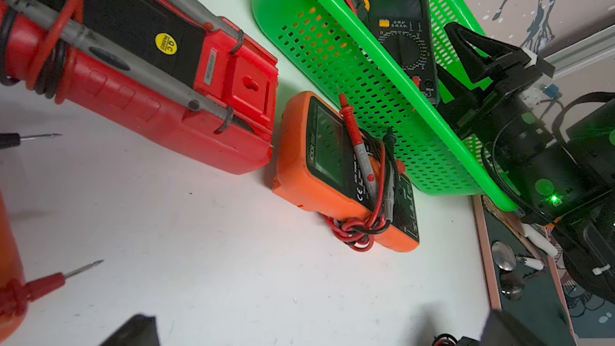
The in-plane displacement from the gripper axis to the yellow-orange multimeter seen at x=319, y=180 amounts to 0.1 inches left and 1.9 inches down.
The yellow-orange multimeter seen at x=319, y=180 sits 5.7 inches from the gripper's fingertips.
